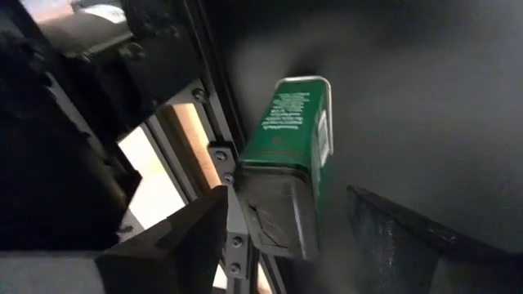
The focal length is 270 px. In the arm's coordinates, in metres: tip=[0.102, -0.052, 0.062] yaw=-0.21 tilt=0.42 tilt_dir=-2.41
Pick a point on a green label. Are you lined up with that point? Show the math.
Green label: at (290, 139)
Where the gripper would land: (288, 195)
Error right in the image ≈ -0.002 m
Error up in the image ≈ 0.021 m
Image right, in the arm's axes = (cos(yaw), sin(yaw)) = (cos(-0.21), sin(-0.21)) = (0.978, -0.208)
Image up, in the arm's axes = (-sin(yaw), cos(yaw)) = (0.208, 0.978)
Move = error right * image right + error up * image up = -0.002 * (0.978, -0.208) + 0.021 * (0.208, 0.978) = (0.002, 0.021) m
Target = tip + move = (0.102, -0.052) + (0.002, 0.021) = (0.104, -0.031) m
Distance to move = sqrt(0.002^2 + 0.021^2) = 0.021 m
Lined up (within 0.02 m)? 0.021 >= 0.02, so no
